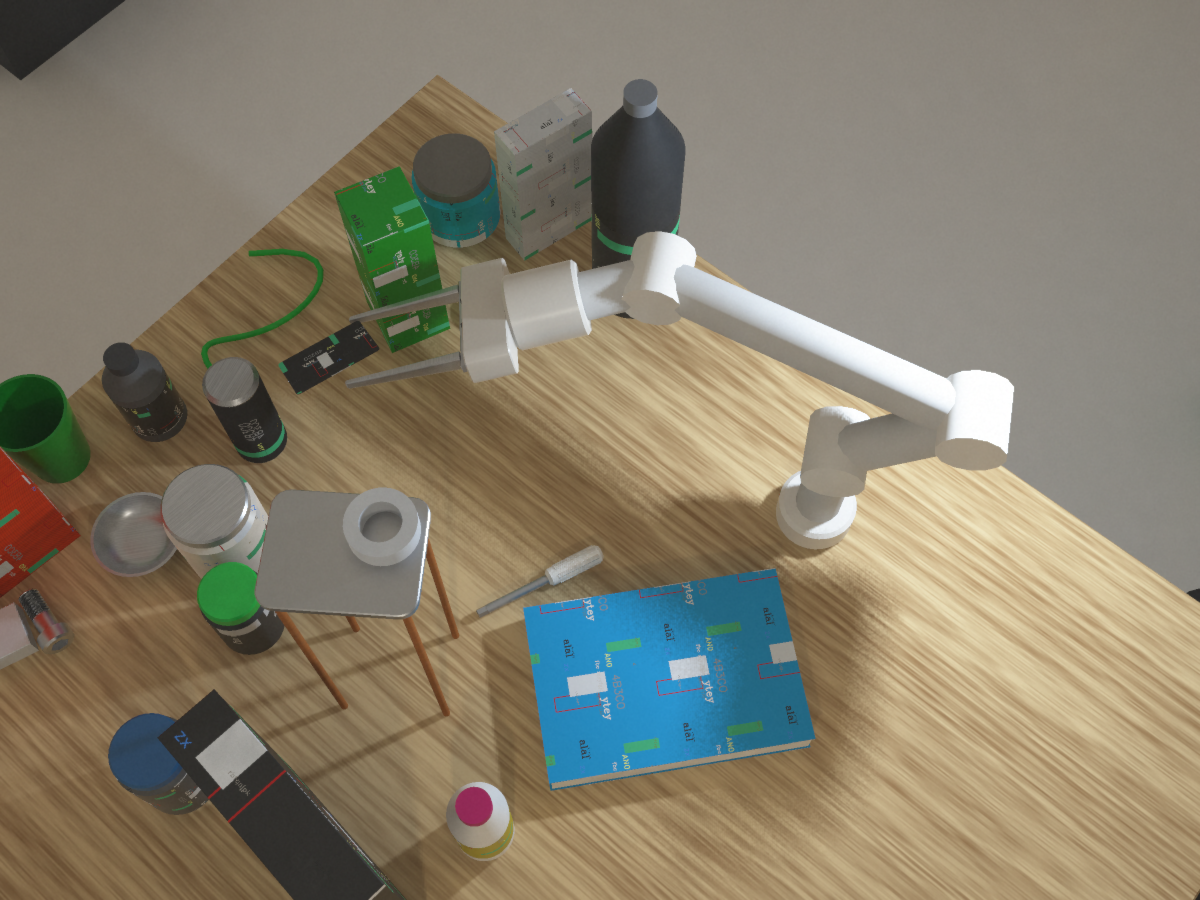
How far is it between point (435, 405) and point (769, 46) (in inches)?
61.36

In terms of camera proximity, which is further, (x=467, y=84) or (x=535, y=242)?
(x=467, y=84)

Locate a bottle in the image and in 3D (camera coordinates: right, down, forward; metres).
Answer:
[634,176], at (0.031, -0.249, 1.221)

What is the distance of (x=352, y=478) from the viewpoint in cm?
135.8

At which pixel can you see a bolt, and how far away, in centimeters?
(46, 623), 126.7 centimeters

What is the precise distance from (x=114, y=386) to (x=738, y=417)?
61.7cm

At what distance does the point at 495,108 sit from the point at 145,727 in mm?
1722

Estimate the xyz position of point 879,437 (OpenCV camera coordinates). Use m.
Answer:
(0.239, -0.011, 1.146)

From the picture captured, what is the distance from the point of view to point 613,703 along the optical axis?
1225mm

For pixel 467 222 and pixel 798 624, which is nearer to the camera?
pixel 798 624

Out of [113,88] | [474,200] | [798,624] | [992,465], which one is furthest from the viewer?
[113,88]

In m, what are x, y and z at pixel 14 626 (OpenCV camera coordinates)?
(-0.553, 0.167, 1.268)

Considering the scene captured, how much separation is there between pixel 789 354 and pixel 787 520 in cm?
22.0

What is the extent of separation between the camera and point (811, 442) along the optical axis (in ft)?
3.918

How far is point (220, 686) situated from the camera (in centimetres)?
126.6

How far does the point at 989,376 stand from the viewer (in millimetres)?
1089

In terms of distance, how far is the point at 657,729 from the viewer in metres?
1.215

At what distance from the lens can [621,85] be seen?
2.618 m

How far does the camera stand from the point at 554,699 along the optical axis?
1.226m
